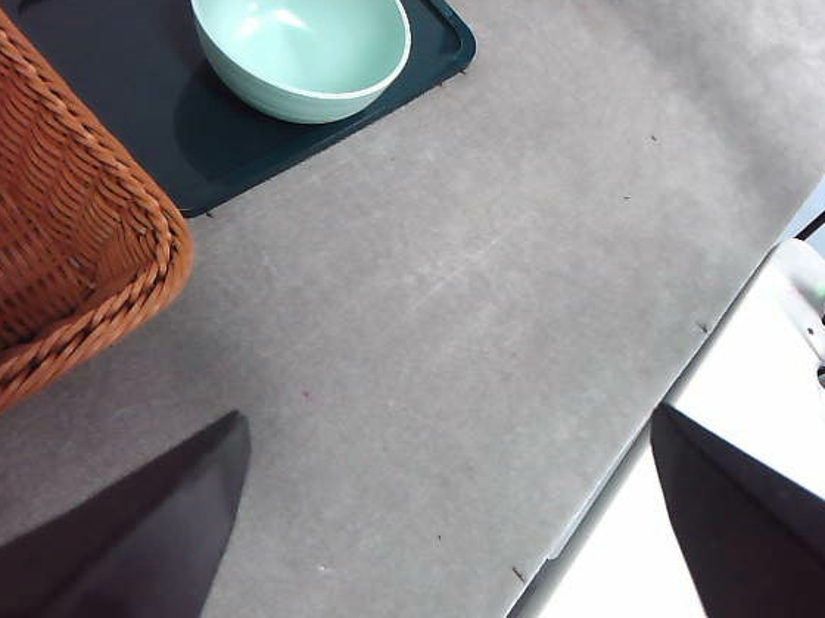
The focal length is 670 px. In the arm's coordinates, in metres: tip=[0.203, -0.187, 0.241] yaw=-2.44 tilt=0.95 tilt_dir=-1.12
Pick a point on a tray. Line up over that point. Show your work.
Tray: pixel (109, 21)
Spot straight below the gripper: (291, 576)
Gap right in the image ≈ -0.142 m
Gap up in the image ≈ 0.283 m
Image right, in the arm's axes = (cos(yaw), sin(yaw)) = (cos(-2.44), sin(-2.44)) = (-0.764, -0.645)
Image up, in the arm's axes = (-sin(yaw), cos(yaw)) = (0.645, -0.764)
Move = gap right × image right + gap up × image up = -0.142 × (-0.764, -0.645) + 0.283 × (0.645, -0.764) = (0.291, -0.125) m
New position = tip + move = (0.203, -0.187) + (0.291, -0.125) = (0.494, -0.312) m
Distance to move = √(0.291² + (-0.125)²) = 0.317 m
Lined up already (within 0.02 m)? 0.317 ≥ 0.02, so no
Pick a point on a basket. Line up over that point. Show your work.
Basket: pixel (80, 243)
Spot straight below the gripper: (291, 576)
Gap right in the image ≈ -0.117 m
Gap up in the image ≈ 0.133 m
Image right, in the arm's axes = (cos(yaw), sin(yaw)) = (cos(-2.44), sin(-2.44)) = (-0.764, -0.645)
Image up, in the arm's axes = (-sin(yaw), cos(yaw)) = (0.645, -0.764)
Move = gap right × image right + gap up × image up = -0.117 × (-0.764, -0.645) + 0.133 × (0.645, -0.764) = (0.175, -0.026) m
New position = tip + move = (0.203, -0.187) + (0.175, -0.026) = (0.378, -0.213) m
Distance to move = √(0.175² + (-0.026)²) = 0.177 m
Lined up already (within 0.02 m)? 0.177 ≥ 0.02, so no
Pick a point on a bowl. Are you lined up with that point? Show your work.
Bowl: pixel (302, 28)
Spot straight below the gripper: (291, 576)
Gap right in the image ≈ -0.036 m
Gap up in the image ≈ 0.313 m
Image right, in the arm's axes = (cos(yaw), sin(yaw)) = (cos(-2.44), sin(-2.44)) = (-0.764, -0.645)
Image up, in the arm's axes = (-sin(yaw), cos(yaw)) = (0.645, -0.764)
Move = gap right × image right + gap up × image up = -0.036 × (-0.764, -0.645) + 0.313 × (0.645, -0.764) = (0.229, -0.216) m
New position = tip + move = (0.203, -0.187) + (0.229, -0.216) = (0.432, -0.403) m
Distance to move = √(0.229² + (-0.216)²) = 0.315 m
Lined up (within 0.02 m)? 0.315 ≥ 0.02, so no
